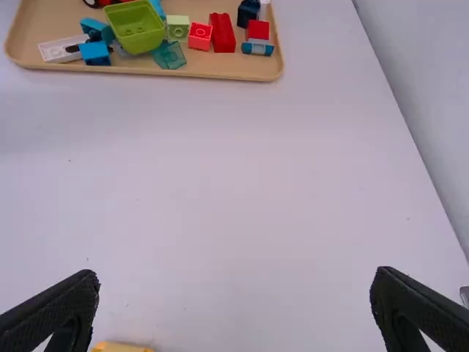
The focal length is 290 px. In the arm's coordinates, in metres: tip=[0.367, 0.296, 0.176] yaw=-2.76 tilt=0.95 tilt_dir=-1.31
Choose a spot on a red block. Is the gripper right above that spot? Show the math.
Red block: at (223, 39)
Going straight down, the gripper lands at: (201, 315)
Offset right in the picture ≈ 0.012 m
Offset up in the picture ≈ 0.367 m
Picture right, in the arm's axes = (cos(yaw), sin(yaw)) = (cos(-2.76), sin(-2.76)) = (-0.928, -0.372)
Picture up, in the arm's axes = (-sin(yaw), cos(yaw)) = (0.372, -0.928)
Move = offset right × picture right + offset up × picture up = 0.012 × (-0.928, -0.372) + 0.367 × (0.372, -0.928) = (0.125, -0.345) m
Target = tip + move = (0.367, 0.296) + (0.125, -0.345) = (0.492, -0.049) m
Length of the move = √(0.125² + (-0.345)²) = 0.367 m
Lined up (within 0.02 m)? 0.367 ≥ 0.02, so no
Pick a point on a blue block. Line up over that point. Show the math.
Blue block: at (95, 53)
Going straight down, the gripper lands at: (201, 315)
Offset right in the picture ≈ -0.152 m
Offset up in the picture ≈ 0.296 m
Picture right, in the arm's axes = (cos(yaw), sin(yaw)) = (cos(-2.76), sin(-2.76)) = (-0.928, -0.372)
Picture up, in the arm's axes = (-sin(yaw), cos(yaw)) = (0.372, -0.928)
Move = offset right × picture right + offset up × picture up = -0.152 × (-0.928, -0.372) + 0.296 × (0.372, -0.928) = (0.251, -0.218) m
Target = tip + move = (0.367, 0.296) + (0.251, -0.218) = (0.618, 0.078) m
Length of the move = √(0.251² + (-0.218)²) = 0.332 m
Lined up already (within 0.02 m)? 0.332 ≥ 0.02, so no
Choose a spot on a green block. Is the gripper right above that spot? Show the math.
Green block: at (178, 23)
Going straight down, the gripper lands at: (201, 315)
Offset right in the picture ≈ -0.055 m
Offset up in the picture ≈ 0.370 m
Picture right, in the arm's axes = (cos(yaw), sin(yaw)) = (cos(-2.76), sin(-2.76)) = (-0.928, -0.372)
Picture up, in the arm's axes = (-sin(yaw), cos(yaw)) = (0.372, -0.928)
Move = offset right × picture right + offset up × picture up = -0.055 × (-0.928, -0.372) + 0.370 × (0.372, -0.928) = (0.189, -0.323) m
Target = tip + move = (0.367, 0.296) + (0.189, -0.323) = (0.556, -0.027) m
Length of the move = √(0.189² + (-0.323)²) = 0.374 m
Lined up (within 0.02 m)? 0.374 ≥ 0.02, so no
